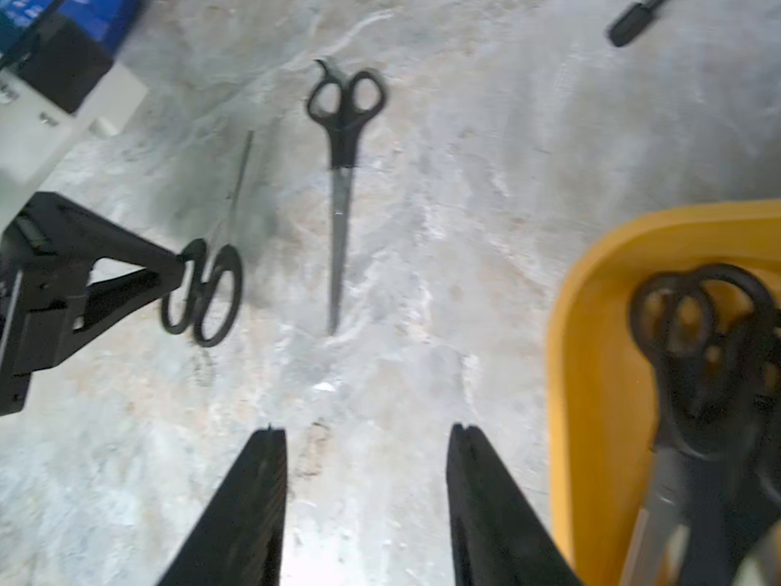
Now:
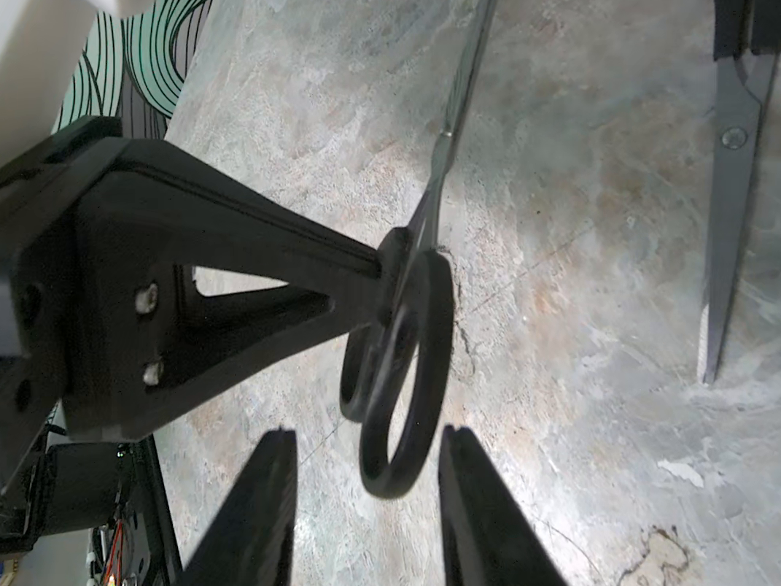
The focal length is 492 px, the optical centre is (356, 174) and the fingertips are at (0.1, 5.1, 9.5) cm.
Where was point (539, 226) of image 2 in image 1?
[252, 270]
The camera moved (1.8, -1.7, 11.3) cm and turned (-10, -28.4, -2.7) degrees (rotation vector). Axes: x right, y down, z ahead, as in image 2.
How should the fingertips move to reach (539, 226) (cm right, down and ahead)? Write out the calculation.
In image 1: (252, 270)
Lens distortion: small, but non-square pixels can throw off triangulation
Depth ≈ 18.9 cm
Right of the camera = (x - centre x) · depth / focal length = (539 - 356) · 18.9 / 492 = 7.0 cm
Down from the camera = (y - centre y) · depth / focal length = (226 - 174) · 18.9 / 492 = 2.0 cm
Offset = (right, down, depth) - fingertips = (7.0, 2.0, 18.9) - (0.1, 5.1, 9.5) = (6.9, -3.1, 9.4) cm
Would the fingertips close on that exact spot? no
